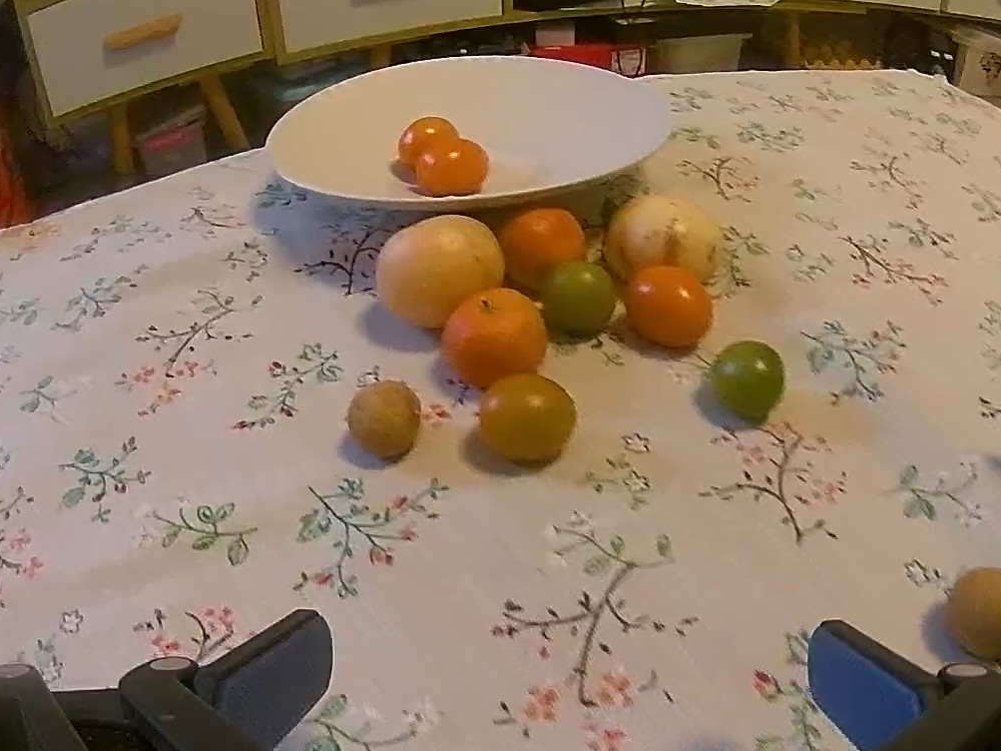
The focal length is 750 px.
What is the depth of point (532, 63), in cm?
42.2
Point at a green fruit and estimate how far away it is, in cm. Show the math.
Position in the image: (745, 374)
Opposite edges: (718, 354), (778, 401)
Size in the image = √((778 − 718)² + (401 − 354)²) = 76 px
True size ≈ 2.7 cm
Depth = focal length × true size ÷ size in the image = 750 × 2.7 ÷ 76 = 26.6 cm
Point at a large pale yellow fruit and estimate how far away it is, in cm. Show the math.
Position in the image: (656, 229)
Opposite edges: (606, 236), (721, 240)
Size in the image = √((721 − 606)² + (240 − 236)²) = 115 px
True size ≈ 4.8 cm
Depth = focal length × true size ÷ size in the image = 750 × 4.8 ÷ 115 = 31.3 cm
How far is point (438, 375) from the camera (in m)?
0.276
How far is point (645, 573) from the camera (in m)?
0.215
